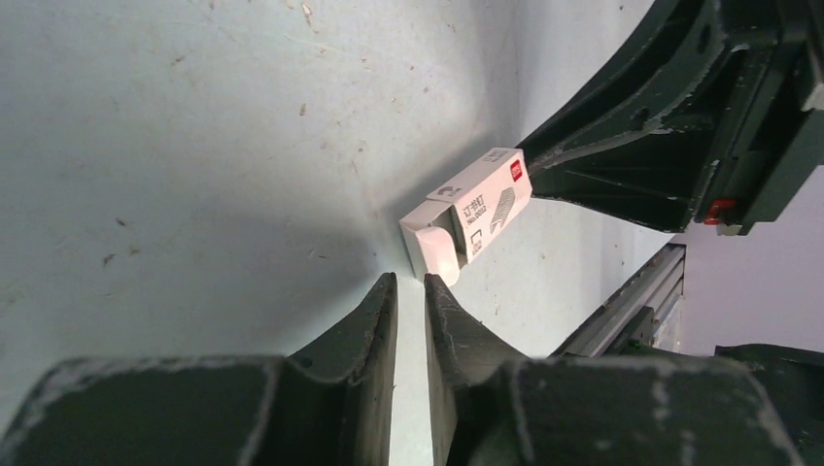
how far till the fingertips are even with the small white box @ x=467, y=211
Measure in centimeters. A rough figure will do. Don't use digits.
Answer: three centimetres
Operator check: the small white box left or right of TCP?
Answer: right
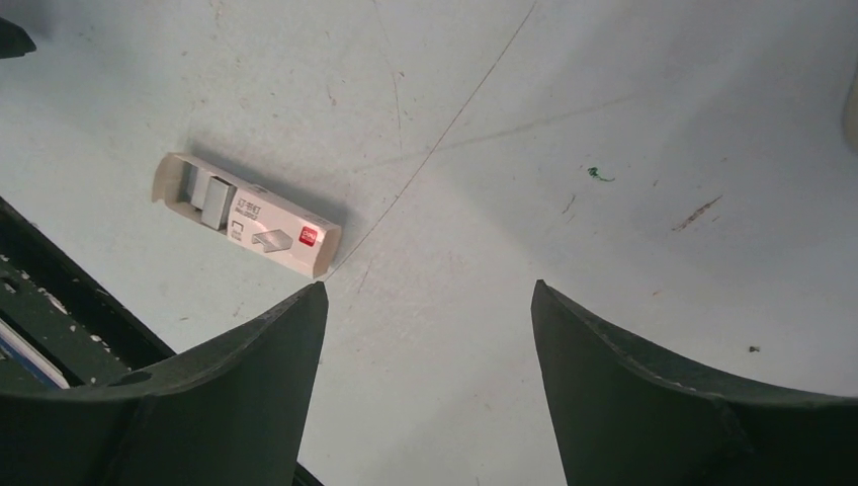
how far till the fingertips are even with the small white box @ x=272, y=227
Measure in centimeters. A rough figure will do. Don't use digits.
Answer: six centimetres
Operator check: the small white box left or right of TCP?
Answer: left
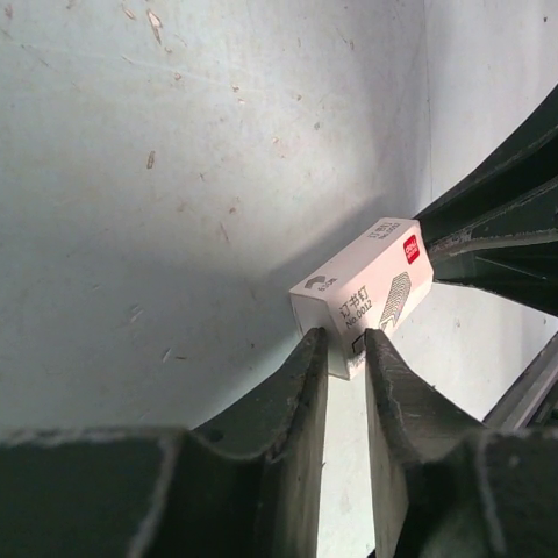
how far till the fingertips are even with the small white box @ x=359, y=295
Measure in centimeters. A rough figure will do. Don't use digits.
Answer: one centimetre
